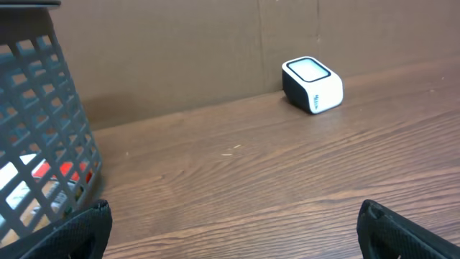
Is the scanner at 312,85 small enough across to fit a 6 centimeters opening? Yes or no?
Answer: no
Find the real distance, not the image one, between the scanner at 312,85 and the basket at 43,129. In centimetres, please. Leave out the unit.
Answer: 44.5
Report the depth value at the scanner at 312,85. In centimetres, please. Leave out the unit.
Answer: 47.6
